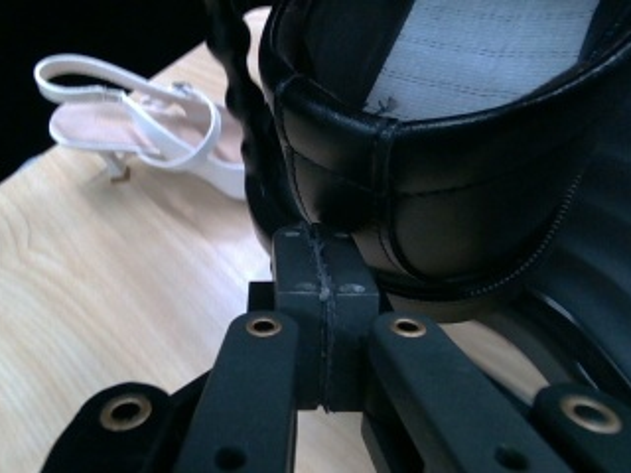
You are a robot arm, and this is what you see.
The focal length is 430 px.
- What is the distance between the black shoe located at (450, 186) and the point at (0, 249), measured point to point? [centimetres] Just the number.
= 36.7
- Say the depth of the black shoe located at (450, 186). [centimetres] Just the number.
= 10.2
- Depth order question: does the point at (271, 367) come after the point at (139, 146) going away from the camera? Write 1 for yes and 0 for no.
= 0
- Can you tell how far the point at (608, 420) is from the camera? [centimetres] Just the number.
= 5.9
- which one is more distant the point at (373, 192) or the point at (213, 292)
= point at (213, 292)
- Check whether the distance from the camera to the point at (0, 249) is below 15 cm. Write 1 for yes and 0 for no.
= 0
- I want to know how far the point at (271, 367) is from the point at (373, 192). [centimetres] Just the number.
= 5.9
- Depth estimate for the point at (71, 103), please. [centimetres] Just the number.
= 30.5
